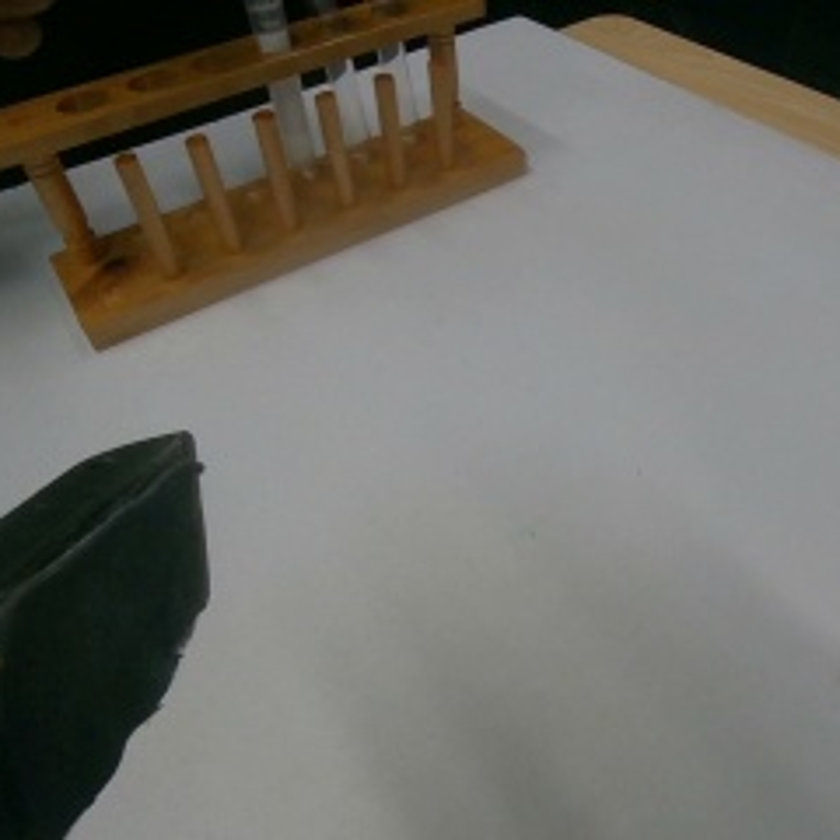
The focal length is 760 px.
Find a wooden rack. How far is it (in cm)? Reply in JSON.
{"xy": [148, 271], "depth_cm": 35.5}
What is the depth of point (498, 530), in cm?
26.6
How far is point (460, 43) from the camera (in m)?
0.56
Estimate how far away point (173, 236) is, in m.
0.37
